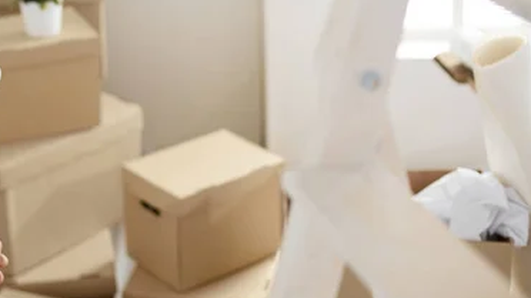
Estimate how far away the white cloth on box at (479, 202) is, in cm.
213.3
